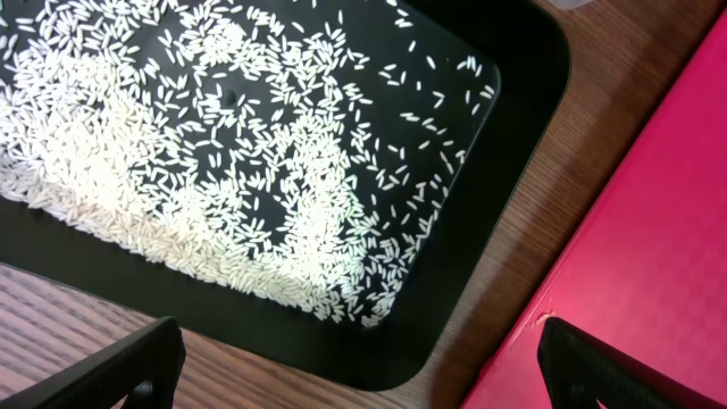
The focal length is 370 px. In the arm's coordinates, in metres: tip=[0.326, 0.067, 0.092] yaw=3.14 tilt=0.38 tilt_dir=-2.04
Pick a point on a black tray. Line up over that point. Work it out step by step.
Black tray: at (365, 358)
Where the gripper would land: (328, 247)
Gap right in the picture: about 0.017 m
Gap up in the picture: about -0.055 m
Picture right, in the arm's axes = (cos(yaw), sin(yaw)) = (cos(3.14), sin(3.14)) = (-1.000, 0.002)
Picture up, in the arm's axes = (-sin(yaw), cos(yaw)) = (-0.002, -1.000)
Move = gap right * picture right + gap up * picture up = 0.017 * (-1.000, 0.002) + (-0.055) * (-0.002, -1.000) = (-0.017, 0.055) m
Goal = tip + move = (0.326, 0.067) + (-0.017, 0.055) = (0.309, 0.122) m
Length of the move = sqrt((-0.017)^2 + 0.055^2) = 0.058 m
Already lined up (within 0.02 m)? 0.058 >= 0.02, so no
